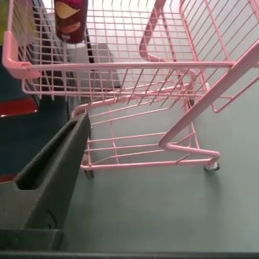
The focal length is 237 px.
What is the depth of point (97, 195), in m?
1.008
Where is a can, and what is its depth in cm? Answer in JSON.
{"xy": [70, 20], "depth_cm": 49.7}
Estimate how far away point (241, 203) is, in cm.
110.6
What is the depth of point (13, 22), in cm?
41.8
